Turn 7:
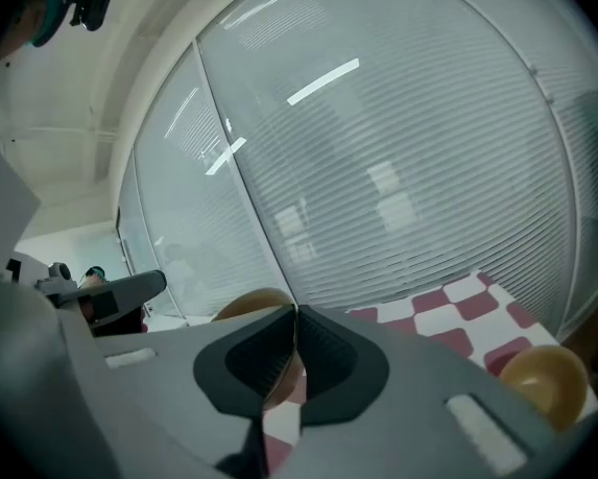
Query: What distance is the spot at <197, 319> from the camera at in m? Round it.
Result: 0.63 m
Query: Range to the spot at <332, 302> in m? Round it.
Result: 0.46 m
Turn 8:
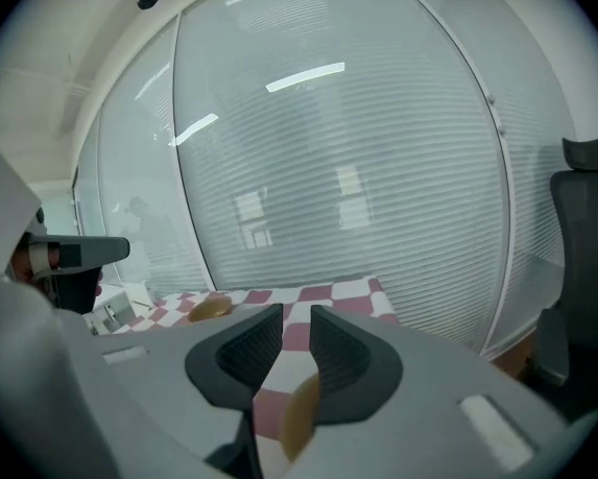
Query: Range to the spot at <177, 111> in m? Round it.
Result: 0.39 m
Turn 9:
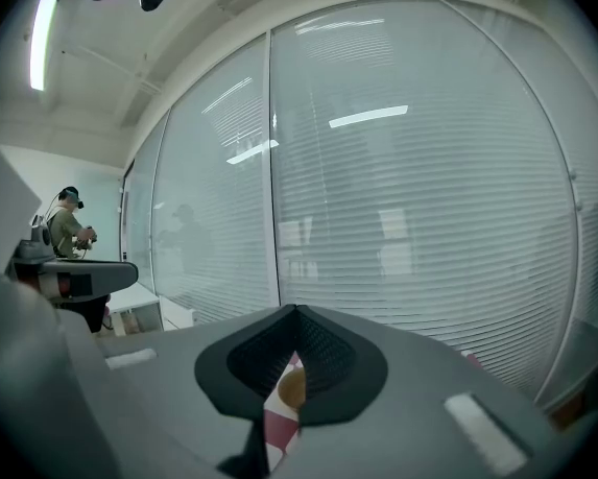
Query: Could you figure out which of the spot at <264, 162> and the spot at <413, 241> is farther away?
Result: the spot at <264, 162>
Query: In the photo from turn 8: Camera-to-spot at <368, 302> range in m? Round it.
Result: 0.29 m
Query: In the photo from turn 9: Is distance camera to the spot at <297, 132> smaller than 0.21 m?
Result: no
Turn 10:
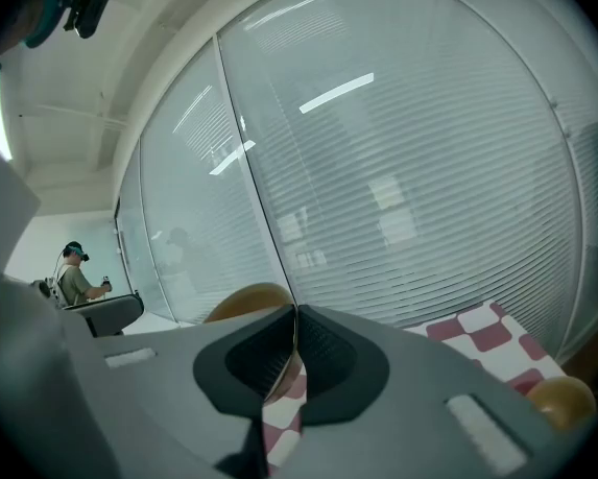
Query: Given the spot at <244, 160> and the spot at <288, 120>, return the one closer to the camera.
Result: the spot at <288, 120>
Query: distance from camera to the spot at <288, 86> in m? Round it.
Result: 0.36 m
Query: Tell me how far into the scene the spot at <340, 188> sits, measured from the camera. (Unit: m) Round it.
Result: 0.37 m
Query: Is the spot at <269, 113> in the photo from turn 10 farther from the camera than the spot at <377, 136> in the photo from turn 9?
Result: yes
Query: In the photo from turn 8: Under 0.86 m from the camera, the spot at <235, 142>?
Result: yes
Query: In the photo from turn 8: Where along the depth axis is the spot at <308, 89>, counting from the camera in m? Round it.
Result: 0.32 m
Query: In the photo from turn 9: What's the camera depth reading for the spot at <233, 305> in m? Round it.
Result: 0.54 m
